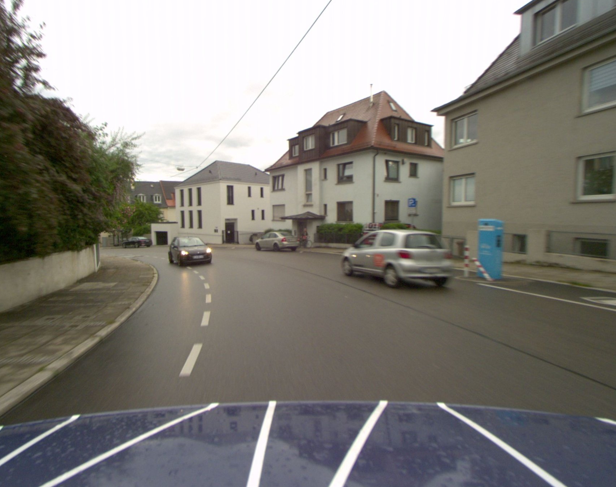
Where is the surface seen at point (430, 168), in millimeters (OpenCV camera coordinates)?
(9766, -6202, 28120)

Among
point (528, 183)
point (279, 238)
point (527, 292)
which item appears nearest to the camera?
point (527, 292)

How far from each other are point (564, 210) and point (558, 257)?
6.33 feet

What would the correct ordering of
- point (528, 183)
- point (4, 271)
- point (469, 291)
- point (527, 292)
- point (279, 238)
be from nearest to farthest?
point (4, 271) < point (469, 291) < point (527, 292) < point (528, 183) < point (279, 238)

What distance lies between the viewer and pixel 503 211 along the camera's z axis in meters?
15.5

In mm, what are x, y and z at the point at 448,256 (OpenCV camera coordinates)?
(3031, 286, 7670)

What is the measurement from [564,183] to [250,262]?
13050 millimetres

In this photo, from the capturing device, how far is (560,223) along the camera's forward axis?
1323 centimetres

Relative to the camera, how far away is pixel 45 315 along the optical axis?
635 cm

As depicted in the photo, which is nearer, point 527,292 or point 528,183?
point 527,292

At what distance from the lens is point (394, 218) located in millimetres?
25936

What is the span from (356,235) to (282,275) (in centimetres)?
1334

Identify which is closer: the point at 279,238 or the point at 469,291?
the point at 469,291

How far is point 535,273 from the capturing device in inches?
469

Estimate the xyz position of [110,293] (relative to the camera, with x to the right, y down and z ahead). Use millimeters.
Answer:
(-5702, 1431, 8864)

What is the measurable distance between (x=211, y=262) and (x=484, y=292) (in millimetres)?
12070

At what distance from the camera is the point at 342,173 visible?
1040 inches

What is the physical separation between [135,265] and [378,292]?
15.4m

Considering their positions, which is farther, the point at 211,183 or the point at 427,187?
the point at 211,183

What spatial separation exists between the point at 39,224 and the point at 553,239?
15.7 meters

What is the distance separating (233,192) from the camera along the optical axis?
1551 inches

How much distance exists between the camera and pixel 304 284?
988 centimetres

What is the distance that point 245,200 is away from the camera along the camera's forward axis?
4049 centimetres
